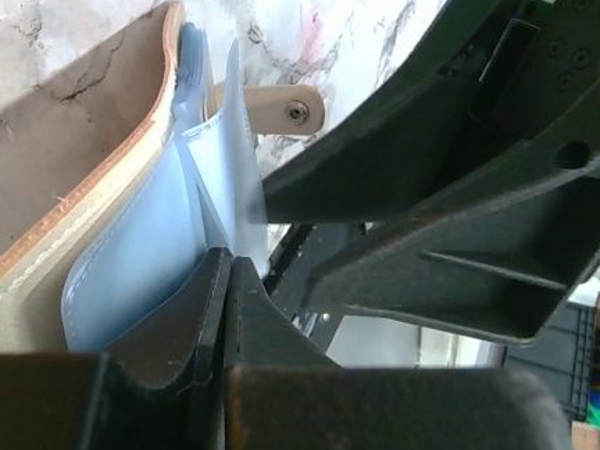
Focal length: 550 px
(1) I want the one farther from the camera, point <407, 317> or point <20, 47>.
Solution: Point <407, 317>
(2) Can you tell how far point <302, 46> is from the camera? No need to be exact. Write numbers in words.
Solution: Twelve inches
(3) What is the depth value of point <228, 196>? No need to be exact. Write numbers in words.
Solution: Six inches
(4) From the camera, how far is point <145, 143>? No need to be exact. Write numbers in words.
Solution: Five inches
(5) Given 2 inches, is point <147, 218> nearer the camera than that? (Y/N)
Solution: N
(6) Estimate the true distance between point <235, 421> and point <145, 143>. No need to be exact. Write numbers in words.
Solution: Four inches
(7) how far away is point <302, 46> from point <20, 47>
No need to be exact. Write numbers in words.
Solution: Seven inches
